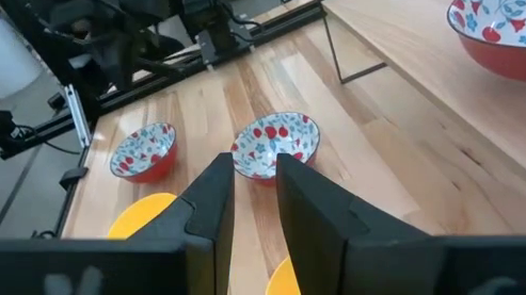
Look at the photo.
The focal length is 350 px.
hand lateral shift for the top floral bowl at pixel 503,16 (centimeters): 21.4 right
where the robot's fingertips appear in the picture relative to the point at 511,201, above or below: above
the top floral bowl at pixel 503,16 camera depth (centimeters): 27.3
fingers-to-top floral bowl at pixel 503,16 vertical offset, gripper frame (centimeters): 2.6 up
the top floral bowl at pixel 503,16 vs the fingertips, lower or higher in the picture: higher
